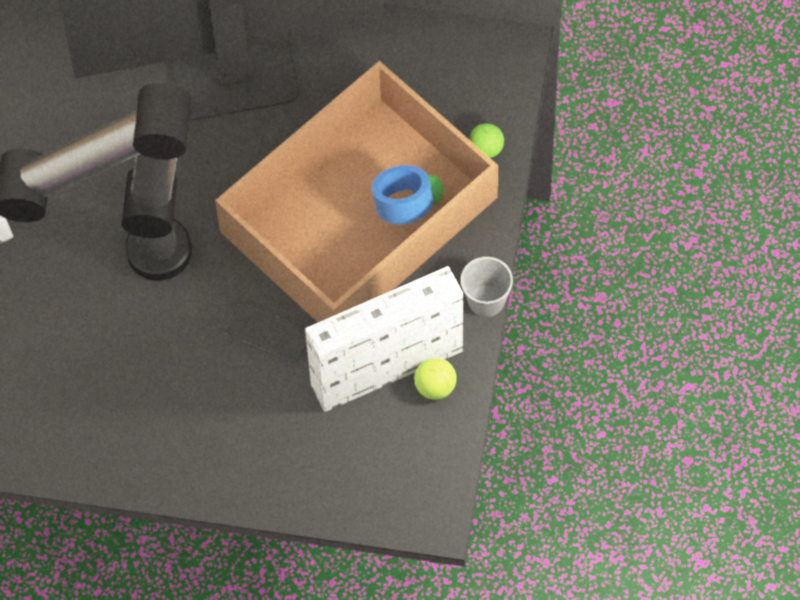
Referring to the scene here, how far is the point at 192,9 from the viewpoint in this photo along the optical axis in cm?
545.9

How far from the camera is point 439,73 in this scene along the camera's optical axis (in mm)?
5679

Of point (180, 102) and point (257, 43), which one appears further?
point (257, 43)

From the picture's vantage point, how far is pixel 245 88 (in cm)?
566.1

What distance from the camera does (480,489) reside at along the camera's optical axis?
19.883 feet

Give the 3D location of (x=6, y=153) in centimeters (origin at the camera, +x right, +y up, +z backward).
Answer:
(-66.6, 24.8, -525.9)

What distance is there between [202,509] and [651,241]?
138.2 centimetres

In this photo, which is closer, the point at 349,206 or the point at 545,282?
the point at 349,206

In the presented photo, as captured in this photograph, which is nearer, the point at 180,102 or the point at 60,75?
the point at 180,102

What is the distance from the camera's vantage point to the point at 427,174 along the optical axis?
5533 millimetres

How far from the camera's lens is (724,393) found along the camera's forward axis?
614.1 centimetres

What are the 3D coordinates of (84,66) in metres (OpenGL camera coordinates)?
(-0.564, 0.418, -5.557)

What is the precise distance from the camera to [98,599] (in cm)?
597.4

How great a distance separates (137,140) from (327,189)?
23.59 inches

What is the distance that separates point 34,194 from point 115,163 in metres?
0.17

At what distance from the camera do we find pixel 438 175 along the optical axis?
18.317 feet

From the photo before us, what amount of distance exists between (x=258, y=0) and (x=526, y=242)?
104.7 cm
